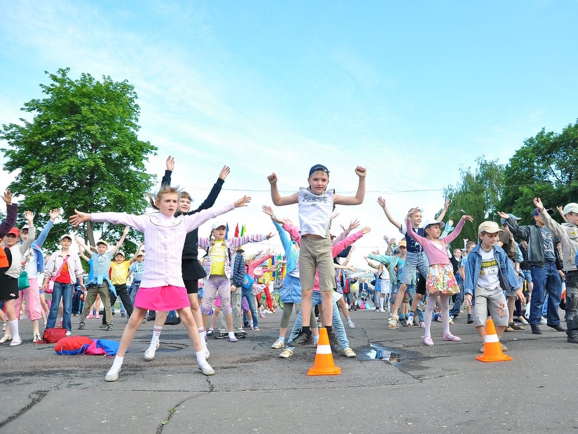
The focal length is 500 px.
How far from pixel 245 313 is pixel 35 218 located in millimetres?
22258

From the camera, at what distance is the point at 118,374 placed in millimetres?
4859

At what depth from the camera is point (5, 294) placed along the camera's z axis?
783 centimetres

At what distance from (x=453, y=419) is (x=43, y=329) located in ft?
34.7

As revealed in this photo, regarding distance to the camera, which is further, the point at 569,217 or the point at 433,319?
the point at 433,319

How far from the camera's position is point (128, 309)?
458 inches

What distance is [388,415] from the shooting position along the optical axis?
3.40 metres

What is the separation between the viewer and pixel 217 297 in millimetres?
8812

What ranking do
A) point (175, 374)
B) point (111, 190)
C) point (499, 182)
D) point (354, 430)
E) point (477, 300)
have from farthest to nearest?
point (499, 182)
point (111, 190)
point (477, 300)
point (175, 374)
point (354, 430)

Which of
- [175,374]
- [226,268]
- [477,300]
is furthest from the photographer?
[226,268]

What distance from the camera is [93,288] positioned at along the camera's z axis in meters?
11.2

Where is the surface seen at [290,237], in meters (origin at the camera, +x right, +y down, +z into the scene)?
(0.03, 0.31, 7.56)

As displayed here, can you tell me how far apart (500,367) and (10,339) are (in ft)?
26.5

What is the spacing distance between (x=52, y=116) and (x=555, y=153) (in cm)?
3822

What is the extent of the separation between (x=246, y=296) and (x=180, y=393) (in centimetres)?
700

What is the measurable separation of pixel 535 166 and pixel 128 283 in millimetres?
34606

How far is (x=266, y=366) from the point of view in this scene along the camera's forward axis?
560 centimetres

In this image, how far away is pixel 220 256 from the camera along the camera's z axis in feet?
26.8

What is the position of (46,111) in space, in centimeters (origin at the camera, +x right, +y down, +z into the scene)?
(-1436, -625, 2930)

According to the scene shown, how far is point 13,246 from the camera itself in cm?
821

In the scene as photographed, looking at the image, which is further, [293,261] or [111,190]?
[111,190]

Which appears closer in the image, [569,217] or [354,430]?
[354,430]

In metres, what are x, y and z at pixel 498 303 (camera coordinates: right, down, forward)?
(2.79, 1.15, 6.61)
